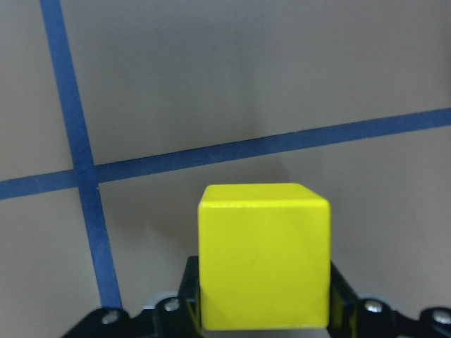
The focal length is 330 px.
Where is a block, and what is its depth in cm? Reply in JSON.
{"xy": [265, 232], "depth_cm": 12.6}
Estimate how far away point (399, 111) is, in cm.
18.7
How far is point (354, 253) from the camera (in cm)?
19.1
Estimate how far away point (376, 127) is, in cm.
18.6
